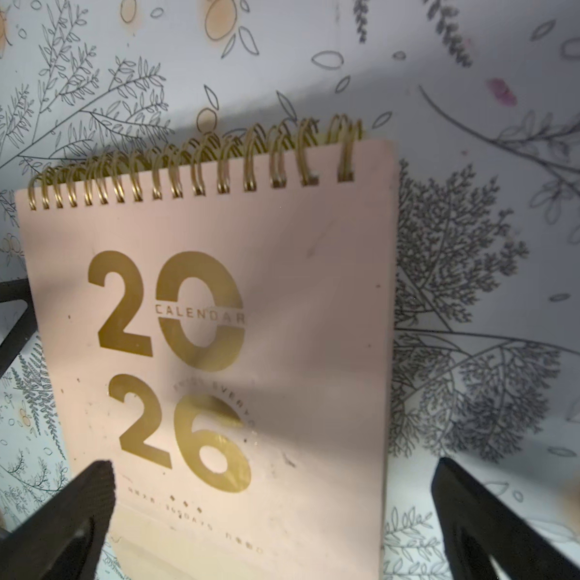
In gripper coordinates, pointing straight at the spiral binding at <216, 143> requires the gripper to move up.
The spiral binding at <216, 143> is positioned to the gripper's left.
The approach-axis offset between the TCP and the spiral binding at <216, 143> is 6.5 centimeters.
